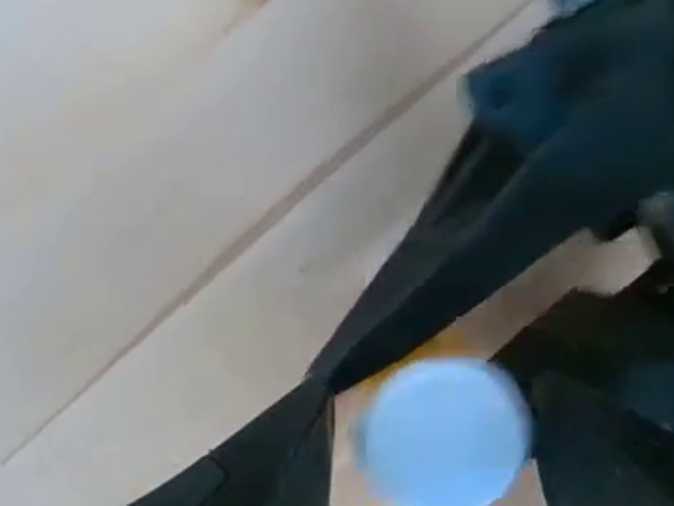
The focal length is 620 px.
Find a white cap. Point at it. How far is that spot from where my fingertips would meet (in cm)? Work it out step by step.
Where the fingertips would meet: pixel (434, 403), depth ~ 10.9 cm
White cap: pixel (447, 425), depth ~ 9.4 cm
Ahead = object depth - fingertip depth = 9.4 - 10.9 = -1.5 cm
Right of the fingertips ~ 0.1 cm
Down from the fingertips ~ 0.1 cm
Straight-line distance = sqrt(ahead**2 + right**2 + down**2) = sqrt((-1.5)**2 + 0.1**2 + 0.1**2) = 1.5 cm
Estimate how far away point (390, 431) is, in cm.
9.4
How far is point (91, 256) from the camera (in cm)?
15.5
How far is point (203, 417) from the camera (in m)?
0.163
